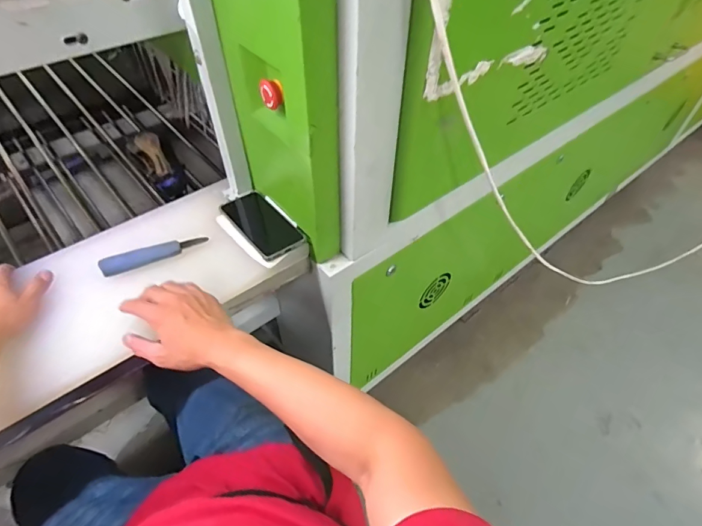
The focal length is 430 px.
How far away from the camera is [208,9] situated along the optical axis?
57.7 centimetres

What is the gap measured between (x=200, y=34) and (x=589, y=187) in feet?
4.118

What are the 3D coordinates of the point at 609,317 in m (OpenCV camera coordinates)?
(0.904, 0.193, 1.435)

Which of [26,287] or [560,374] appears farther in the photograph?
[560,374]

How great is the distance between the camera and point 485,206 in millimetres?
1049

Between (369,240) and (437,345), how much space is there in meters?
0.744

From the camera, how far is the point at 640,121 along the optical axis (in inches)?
52.05

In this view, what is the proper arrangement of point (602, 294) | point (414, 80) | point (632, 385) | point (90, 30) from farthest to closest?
point (602, 294)
point (632, 385)
point (90, 30)
point (414, 80)

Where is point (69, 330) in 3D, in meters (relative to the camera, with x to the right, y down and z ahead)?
(-0.385, 0.096, 0.601)

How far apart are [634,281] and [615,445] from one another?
0.570 meters

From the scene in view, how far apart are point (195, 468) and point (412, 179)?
511 millimetres

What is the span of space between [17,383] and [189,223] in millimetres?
325

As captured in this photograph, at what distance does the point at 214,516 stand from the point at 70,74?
1.166 metres

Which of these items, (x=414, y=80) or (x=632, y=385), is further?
(x=632, y=385)

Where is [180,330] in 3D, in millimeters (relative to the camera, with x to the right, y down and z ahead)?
(-204, 84, 522)

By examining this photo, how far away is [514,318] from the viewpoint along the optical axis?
4.794 feet

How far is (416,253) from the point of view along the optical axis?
1.060 metres

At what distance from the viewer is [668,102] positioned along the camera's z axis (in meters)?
1.388

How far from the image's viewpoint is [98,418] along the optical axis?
0.855 meters

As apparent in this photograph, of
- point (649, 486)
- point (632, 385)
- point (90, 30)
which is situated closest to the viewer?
point (90, 30)

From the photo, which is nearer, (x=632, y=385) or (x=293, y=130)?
(x=293, y=130)

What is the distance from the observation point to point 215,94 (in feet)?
2.170

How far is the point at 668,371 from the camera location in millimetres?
1321
